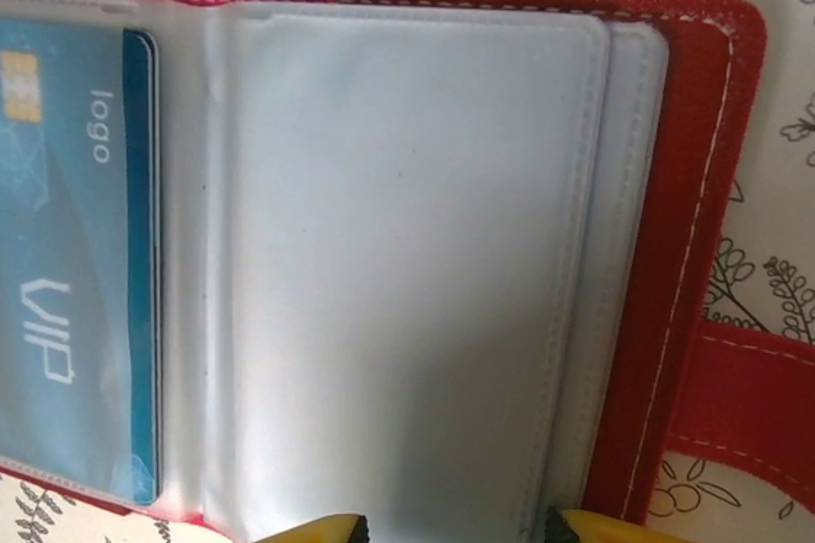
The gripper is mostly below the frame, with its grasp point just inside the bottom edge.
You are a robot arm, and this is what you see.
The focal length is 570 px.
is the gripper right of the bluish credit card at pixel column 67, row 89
Yes

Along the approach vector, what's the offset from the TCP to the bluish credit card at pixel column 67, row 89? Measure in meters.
0.03 m

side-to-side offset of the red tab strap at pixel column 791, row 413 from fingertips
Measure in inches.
Right 2 in

